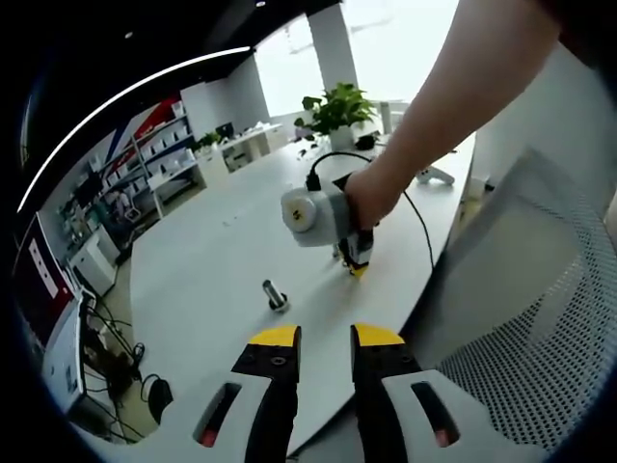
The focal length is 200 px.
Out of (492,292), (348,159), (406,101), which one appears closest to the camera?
(492,292)

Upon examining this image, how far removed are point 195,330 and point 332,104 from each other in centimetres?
104.3

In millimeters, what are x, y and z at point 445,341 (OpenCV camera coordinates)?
(173, 148, 216)

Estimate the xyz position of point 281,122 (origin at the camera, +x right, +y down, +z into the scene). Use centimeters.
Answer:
(-86.2, -240.9, 386.7)

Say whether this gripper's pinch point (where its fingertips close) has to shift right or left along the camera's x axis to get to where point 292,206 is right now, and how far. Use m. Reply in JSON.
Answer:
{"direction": "left", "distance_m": 0.028}

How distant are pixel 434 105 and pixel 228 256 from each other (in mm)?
523

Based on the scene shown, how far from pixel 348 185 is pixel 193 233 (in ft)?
2.105

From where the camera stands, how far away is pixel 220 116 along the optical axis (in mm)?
4483

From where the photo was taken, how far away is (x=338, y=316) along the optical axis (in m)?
0.308

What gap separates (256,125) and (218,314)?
3.910 m

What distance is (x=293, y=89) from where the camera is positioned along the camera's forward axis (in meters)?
3.169

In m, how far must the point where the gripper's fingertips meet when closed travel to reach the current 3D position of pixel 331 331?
0.193

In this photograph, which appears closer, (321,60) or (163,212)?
(321,60)

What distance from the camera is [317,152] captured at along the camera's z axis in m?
1.034

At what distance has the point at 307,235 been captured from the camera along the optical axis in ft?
0.769

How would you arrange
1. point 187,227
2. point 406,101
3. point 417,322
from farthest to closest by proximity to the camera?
point 406,101 → point 187,227 → point 417,322

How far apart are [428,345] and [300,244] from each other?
0.752ft

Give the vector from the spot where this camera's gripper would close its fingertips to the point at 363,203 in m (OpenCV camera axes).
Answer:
(0.053, -0.088, 0.112)

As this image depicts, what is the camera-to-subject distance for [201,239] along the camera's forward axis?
59.1cm

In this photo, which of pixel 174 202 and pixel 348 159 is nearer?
pixel 348 159

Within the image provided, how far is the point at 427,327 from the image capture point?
253mm

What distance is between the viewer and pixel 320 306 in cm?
33.0

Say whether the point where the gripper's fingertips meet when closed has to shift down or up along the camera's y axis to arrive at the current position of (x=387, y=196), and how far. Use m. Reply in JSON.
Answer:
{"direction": "up", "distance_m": 0.095}

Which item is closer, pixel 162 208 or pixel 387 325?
pixel 387 325

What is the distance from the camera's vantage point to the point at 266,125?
341.5 cm

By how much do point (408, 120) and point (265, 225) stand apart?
47.5 centimetres

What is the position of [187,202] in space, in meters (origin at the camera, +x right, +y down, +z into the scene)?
(-0.756, -0.187, 0.967)
